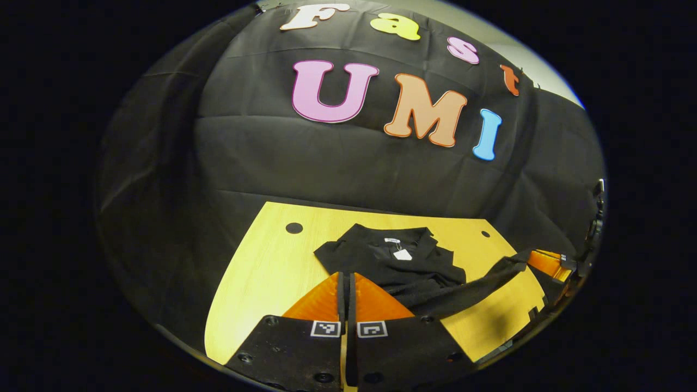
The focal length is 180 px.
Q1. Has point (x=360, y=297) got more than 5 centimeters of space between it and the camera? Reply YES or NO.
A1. YES

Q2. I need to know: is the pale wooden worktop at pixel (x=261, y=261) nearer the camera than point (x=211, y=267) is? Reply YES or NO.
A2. YES

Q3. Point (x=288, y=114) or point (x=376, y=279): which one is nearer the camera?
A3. point (x=376, y=279)

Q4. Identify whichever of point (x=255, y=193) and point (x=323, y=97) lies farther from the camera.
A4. point (x=255, y=193)

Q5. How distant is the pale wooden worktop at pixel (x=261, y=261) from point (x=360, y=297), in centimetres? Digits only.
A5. 32.6

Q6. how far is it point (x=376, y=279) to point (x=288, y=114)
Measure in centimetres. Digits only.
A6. 61.7

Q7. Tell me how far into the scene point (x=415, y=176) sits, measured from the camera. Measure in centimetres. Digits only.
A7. 66.4

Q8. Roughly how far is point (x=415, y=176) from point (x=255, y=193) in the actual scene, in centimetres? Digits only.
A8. 65.7

